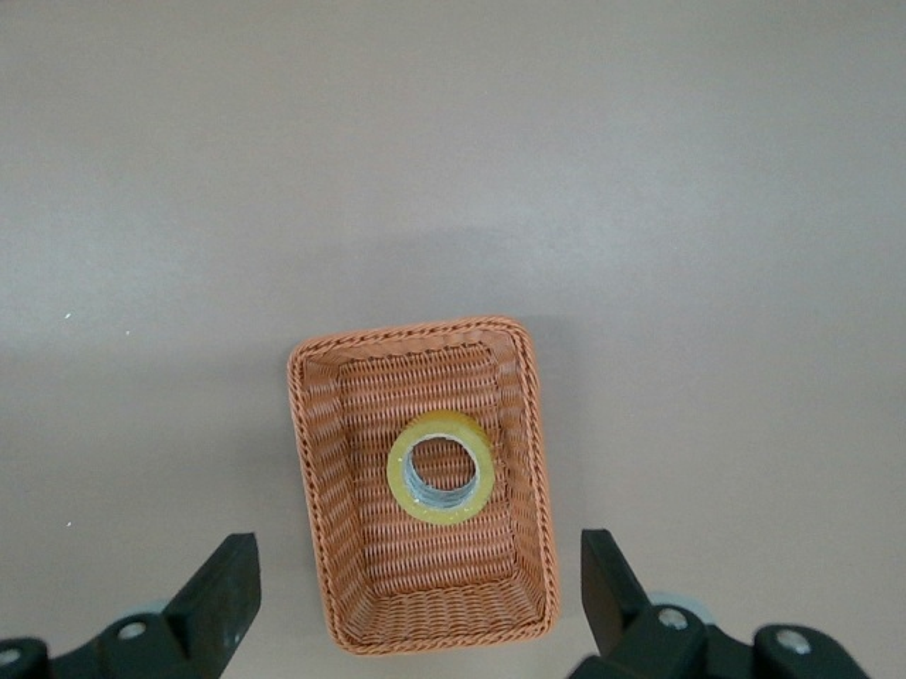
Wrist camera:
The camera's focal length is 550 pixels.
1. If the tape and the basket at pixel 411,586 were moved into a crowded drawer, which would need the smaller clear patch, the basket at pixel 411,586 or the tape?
the tape
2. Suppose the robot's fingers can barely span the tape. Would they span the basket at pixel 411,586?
no
